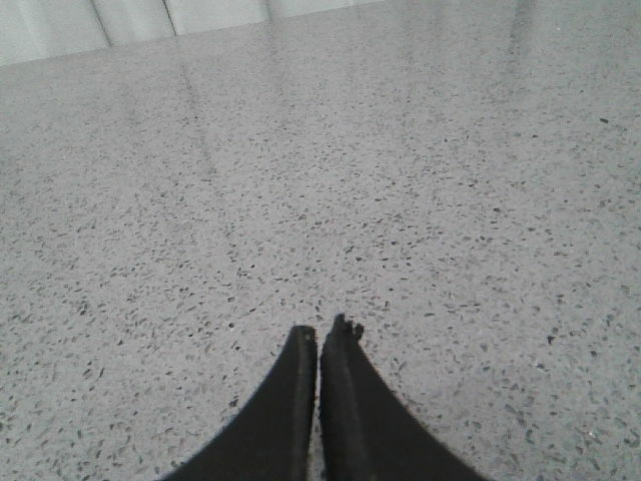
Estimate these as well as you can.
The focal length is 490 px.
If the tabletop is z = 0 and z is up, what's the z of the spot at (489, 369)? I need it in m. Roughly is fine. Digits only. 0.00
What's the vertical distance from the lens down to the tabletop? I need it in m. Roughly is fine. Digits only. 0.13
